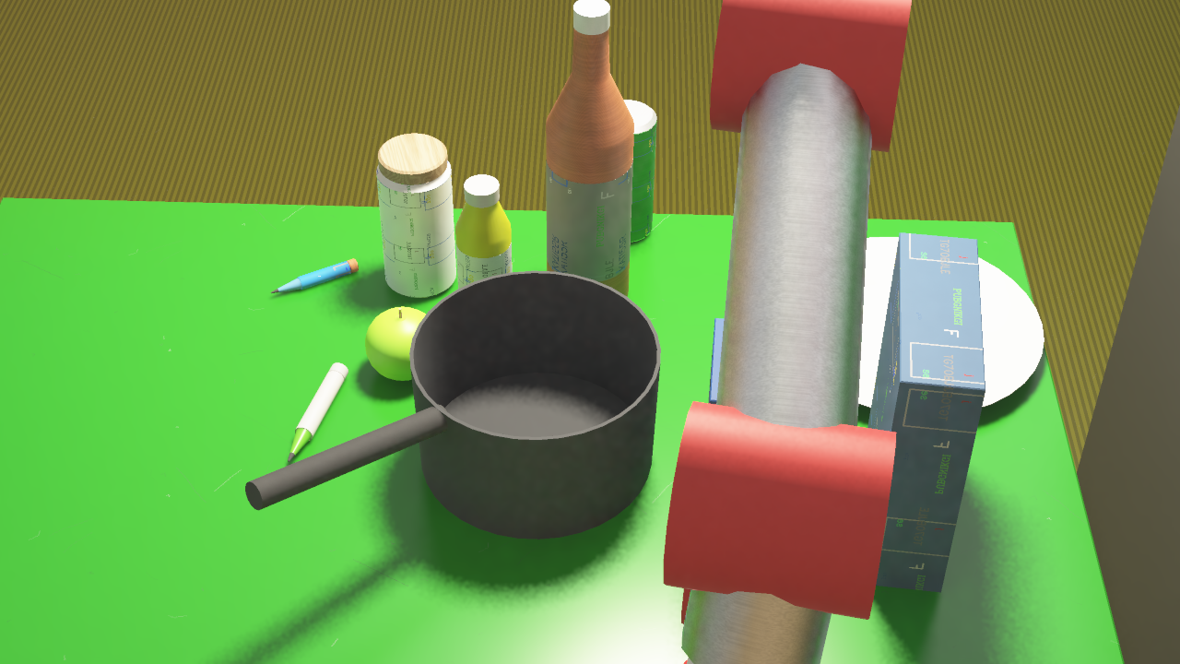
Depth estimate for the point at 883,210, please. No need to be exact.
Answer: approximately 10 feet
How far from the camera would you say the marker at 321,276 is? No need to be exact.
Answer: approximately 5 feet
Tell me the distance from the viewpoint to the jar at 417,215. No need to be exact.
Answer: approximately 5 feet
